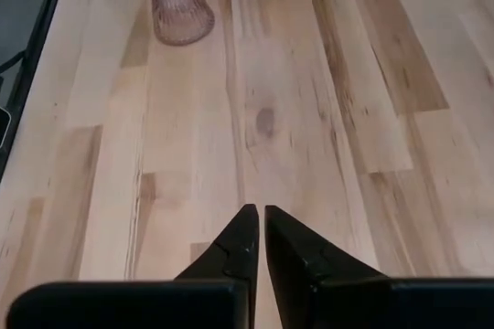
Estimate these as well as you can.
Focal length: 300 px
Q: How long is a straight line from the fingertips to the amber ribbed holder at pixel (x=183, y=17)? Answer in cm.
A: Approximately 28.8cm.
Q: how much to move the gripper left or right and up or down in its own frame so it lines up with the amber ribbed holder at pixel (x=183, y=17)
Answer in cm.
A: Left: 7.1cm and up: 9.5cm.
